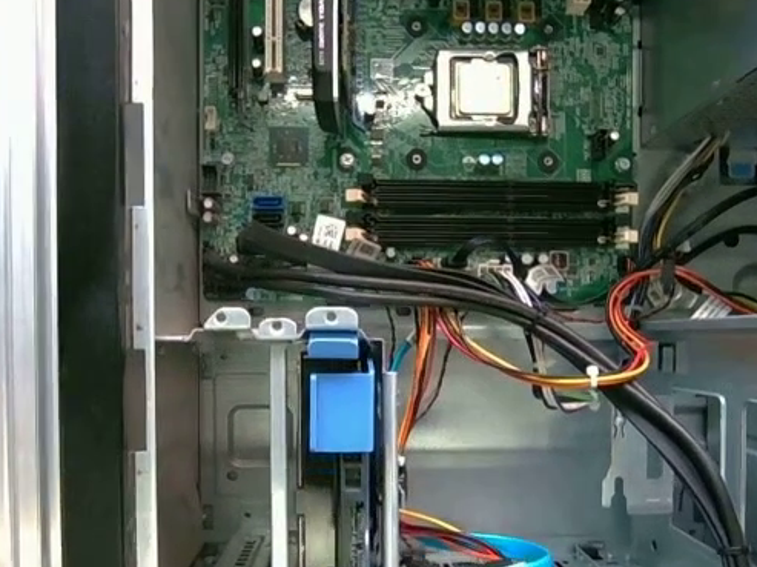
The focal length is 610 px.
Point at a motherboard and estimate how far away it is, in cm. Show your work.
Location: (398, 119)
Edges: (201, 138), (631, 138)
Size in pixels = 631 − 201 = 430 px
Actual size ≈ 24.4 cm
Depth = focal length × actual size ÷ size in pixels = 610 × 24.4 ÷ 430 = 34.6 cm
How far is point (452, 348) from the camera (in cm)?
36.2
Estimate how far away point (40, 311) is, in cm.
35.1
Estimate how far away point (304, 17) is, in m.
0.33
